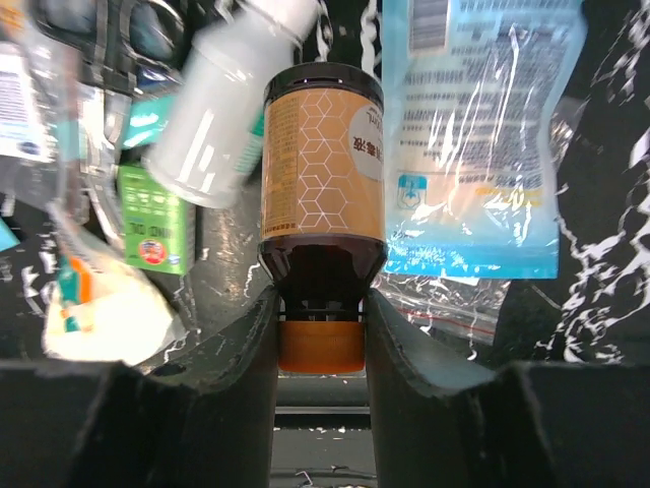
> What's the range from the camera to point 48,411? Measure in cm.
The depth is 3.2cm.
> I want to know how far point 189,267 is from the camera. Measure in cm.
Depth: 22.7cm.
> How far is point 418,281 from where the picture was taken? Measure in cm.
Roughly 23.2cm from the viewpoint.
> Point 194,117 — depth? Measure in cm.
About 16.3cm from the camera.
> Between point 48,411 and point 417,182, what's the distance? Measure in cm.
approx 18.0cm
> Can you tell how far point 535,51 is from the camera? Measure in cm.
The camera is 16.5cm from point 535,51.
